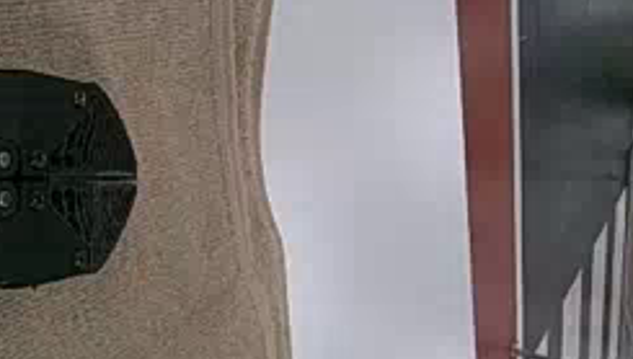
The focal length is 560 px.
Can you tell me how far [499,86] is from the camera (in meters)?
2.791

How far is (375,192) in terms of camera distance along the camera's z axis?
38.8 centimetres

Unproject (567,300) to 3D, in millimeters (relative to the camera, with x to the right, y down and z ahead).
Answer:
(2021, 981, 4476)

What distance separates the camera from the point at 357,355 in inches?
15.38

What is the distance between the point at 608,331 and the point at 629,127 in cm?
223.3

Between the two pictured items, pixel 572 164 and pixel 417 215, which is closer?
pixel 417 215

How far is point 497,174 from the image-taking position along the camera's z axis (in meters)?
2.899

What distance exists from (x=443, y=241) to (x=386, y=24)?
198mm

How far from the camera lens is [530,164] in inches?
131.47

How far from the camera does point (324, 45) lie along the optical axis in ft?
1.079

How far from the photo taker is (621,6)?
16.360 ft

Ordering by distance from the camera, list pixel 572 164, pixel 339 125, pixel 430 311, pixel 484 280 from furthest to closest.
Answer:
pixel 572 164, pixel 484 280, pixel 430 311, pixel 339 125

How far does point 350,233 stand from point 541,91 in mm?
3306

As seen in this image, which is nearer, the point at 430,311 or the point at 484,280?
the point at 430,311

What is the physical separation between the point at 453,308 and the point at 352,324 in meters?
0.167

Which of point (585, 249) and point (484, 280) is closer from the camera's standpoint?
point (484, 280)

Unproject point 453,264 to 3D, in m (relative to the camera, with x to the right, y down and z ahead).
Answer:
(0.123, 0.077, 0.502)

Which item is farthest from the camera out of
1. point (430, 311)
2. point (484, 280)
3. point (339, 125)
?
point (484, 280)

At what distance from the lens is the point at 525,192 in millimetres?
3309

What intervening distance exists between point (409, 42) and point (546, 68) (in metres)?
3.326

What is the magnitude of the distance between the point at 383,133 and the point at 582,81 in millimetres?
4306

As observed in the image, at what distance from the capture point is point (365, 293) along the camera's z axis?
39.1 centimetres

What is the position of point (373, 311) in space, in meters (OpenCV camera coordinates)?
(0.041, 0.095, 0.401)
